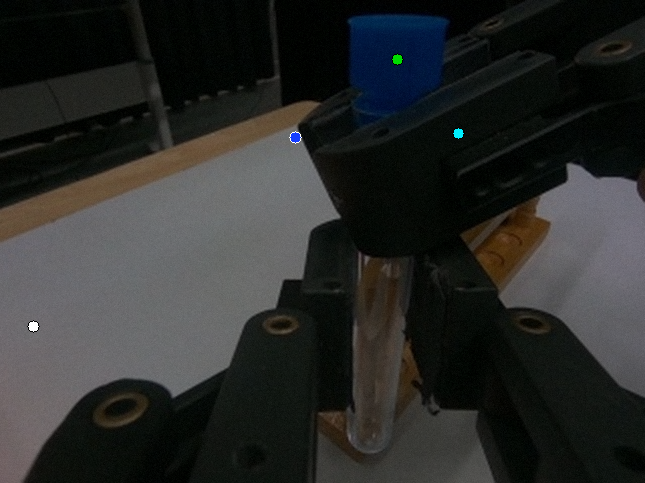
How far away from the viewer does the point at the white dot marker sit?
11.0 in
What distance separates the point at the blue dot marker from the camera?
19.9 in
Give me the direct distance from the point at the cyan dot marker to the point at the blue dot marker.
17.8 in
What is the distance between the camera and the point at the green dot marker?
2.6 in
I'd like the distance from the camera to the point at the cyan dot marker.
2.6 in
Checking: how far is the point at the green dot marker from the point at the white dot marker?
11.8 in
